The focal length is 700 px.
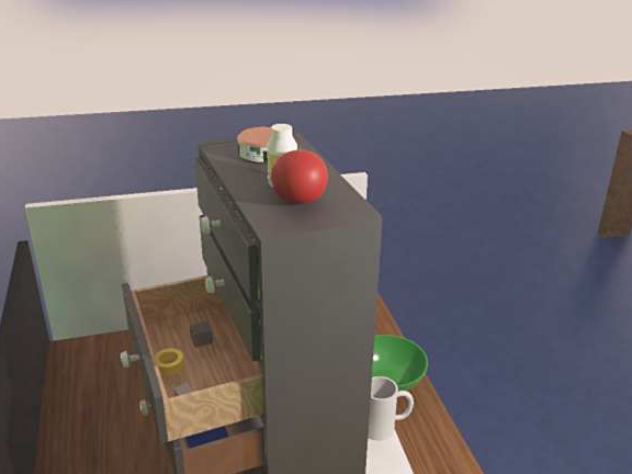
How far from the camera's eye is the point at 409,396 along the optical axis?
1396 mm

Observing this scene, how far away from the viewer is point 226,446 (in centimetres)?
114.0

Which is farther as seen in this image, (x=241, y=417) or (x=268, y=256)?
(x=241, y=417)

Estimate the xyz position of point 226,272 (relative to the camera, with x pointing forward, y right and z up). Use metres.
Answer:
(1.141, -0.144, -0.058)

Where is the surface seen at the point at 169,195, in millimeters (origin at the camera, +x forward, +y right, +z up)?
(1765, -363, 102)

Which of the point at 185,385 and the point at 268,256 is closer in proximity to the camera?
the point at 268,256

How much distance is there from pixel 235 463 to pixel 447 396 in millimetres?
1828

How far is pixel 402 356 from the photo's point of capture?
5.229ft

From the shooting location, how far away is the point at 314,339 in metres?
1.067

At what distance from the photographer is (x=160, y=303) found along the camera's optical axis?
1.330 metres

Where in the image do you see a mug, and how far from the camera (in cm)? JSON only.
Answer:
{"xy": [385, 408], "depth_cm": 136.5}

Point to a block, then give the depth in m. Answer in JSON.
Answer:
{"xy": [201, 334], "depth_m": 1.268}

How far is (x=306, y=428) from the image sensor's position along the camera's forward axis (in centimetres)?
115.3

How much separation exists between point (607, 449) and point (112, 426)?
1.944 m

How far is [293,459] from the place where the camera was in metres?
1.176

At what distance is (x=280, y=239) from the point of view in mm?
957

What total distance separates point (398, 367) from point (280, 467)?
0.490 meters

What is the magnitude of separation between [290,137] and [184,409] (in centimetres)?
43.9
